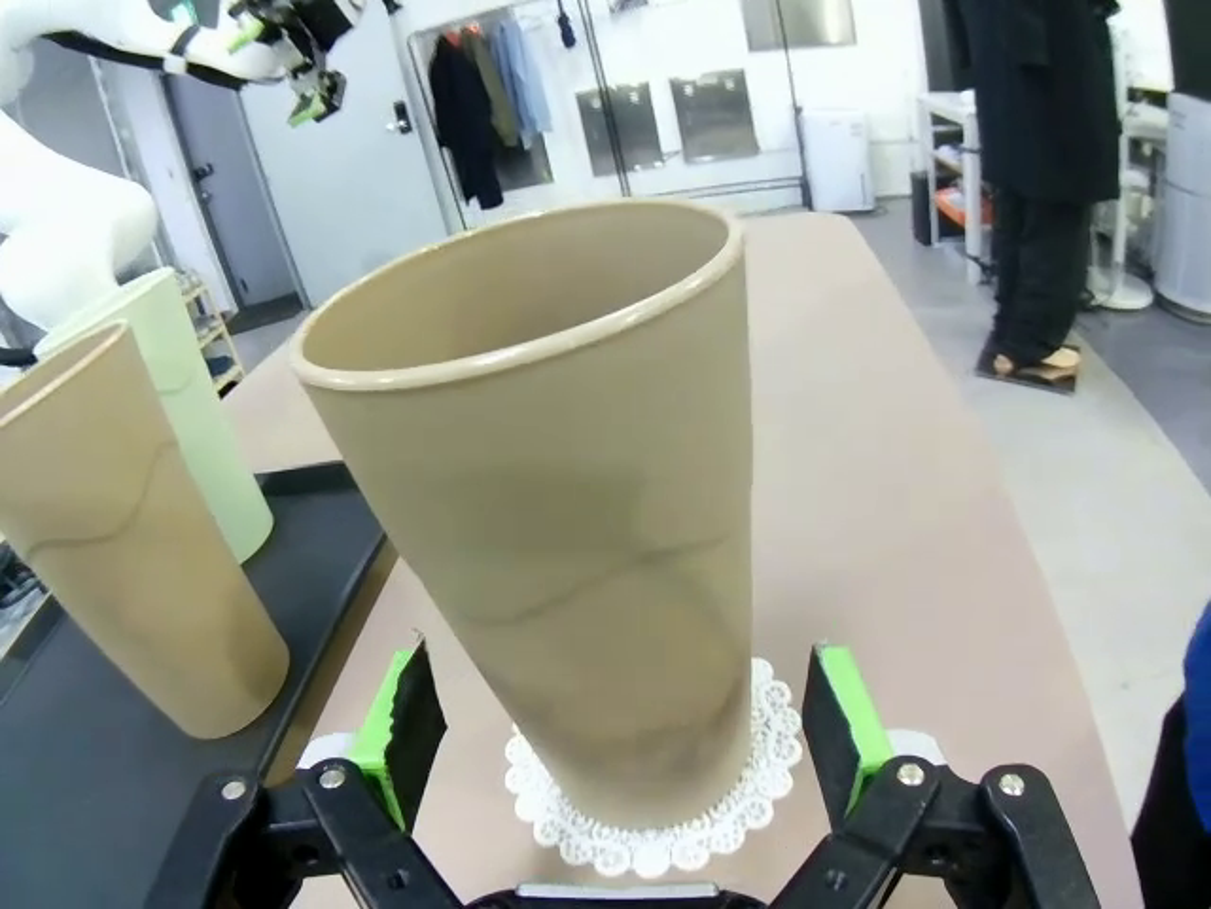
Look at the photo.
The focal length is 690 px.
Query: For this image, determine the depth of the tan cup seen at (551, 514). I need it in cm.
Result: 10.1 centimetres
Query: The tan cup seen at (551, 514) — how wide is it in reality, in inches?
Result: 2.7 inches
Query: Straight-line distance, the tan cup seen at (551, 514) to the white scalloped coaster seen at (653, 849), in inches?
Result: 5.1 inches
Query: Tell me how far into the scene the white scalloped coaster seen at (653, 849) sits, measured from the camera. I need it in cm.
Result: 17.9 centimetres
